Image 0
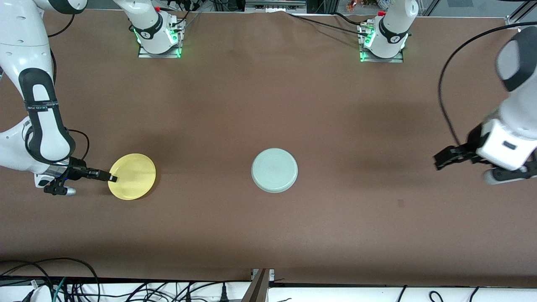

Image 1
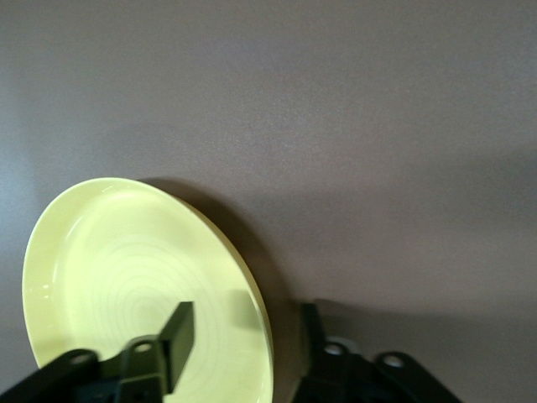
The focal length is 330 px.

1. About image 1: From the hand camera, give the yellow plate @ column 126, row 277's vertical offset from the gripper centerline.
Up by 0.012 metres.
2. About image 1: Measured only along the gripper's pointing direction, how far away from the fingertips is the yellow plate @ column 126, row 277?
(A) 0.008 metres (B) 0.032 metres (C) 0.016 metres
B
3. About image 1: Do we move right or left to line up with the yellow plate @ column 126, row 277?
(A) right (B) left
B
